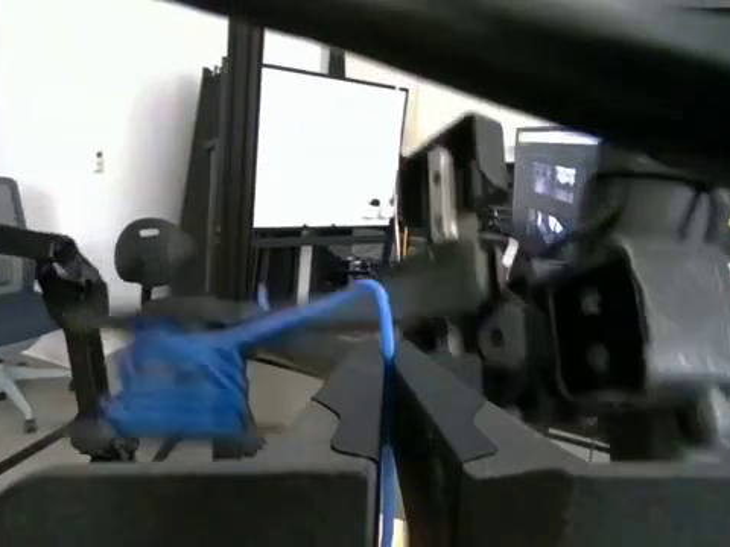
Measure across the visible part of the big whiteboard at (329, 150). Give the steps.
Real span ≈ 85.7 cm
Edge pixels: (324, 225), (334, 80)
Apparent span = √((334 − 324)² + (225 − 80)²) = 145 px
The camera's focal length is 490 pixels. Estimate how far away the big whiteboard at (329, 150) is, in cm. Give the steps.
Depth = focal length × real span / apparent span = 490 × 85.7 / 145 = 289.6 cm
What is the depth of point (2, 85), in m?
2.42
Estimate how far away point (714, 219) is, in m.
0.21
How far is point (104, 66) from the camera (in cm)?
258.7
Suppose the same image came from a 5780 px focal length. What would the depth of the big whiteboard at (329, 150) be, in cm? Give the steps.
Depth = focal length × real span / apparent span = 5780 × 85.7 / 145 = 3416.2 cm
